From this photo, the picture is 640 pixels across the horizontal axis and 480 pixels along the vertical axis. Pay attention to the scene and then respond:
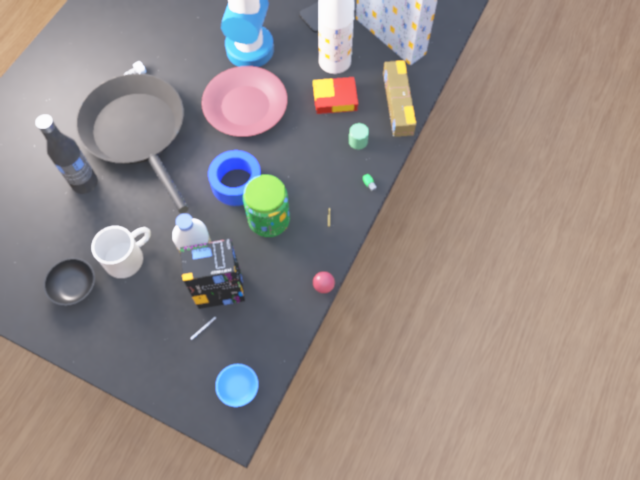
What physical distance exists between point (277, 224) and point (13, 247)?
56.3 centimetres

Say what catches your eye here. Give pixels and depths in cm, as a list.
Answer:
- cylinder (358, 136): 145.2 cm

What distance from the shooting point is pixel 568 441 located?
1.889m

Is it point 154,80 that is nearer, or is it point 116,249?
point 116,249

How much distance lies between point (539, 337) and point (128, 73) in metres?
1.395

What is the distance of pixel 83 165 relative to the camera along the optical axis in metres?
1.375

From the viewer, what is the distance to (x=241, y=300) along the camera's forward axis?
1332mm

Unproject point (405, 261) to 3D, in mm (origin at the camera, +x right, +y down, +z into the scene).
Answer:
(275, 69, 2122)

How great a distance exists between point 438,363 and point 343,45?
99.5 cm

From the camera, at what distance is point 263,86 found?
155.3 centimetres

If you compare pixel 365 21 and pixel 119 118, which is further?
pixel 365 21

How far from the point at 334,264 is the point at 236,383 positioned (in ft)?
1.026

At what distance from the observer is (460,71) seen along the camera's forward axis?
2.435m

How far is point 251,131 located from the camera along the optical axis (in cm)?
148.9

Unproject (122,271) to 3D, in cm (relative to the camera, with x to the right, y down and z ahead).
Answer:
(-39.9, 6.4, 133.4)

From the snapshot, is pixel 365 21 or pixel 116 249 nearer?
pixel 116 249

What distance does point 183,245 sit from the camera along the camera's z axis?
4.068 feet

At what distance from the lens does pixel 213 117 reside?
1.507 metres
